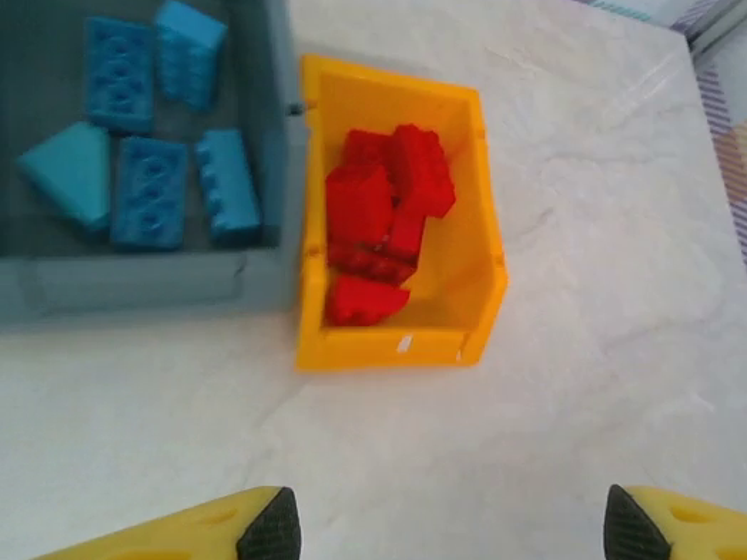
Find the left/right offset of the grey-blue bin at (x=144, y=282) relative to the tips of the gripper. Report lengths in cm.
14.8 cm left
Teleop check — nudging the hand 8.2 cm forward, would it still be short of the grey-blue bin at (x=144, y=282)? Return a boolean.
true
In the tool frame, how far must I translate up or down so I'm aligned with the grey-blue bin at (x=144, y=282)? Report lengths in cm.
3.7 cm down
